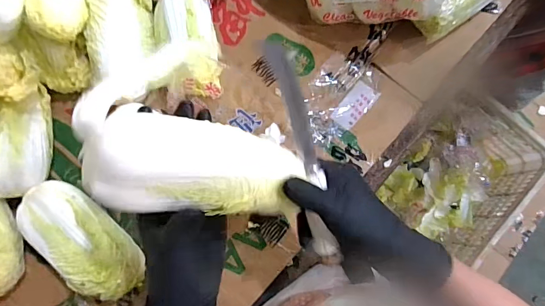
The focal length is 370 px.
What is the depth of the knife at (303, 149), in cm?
32.1
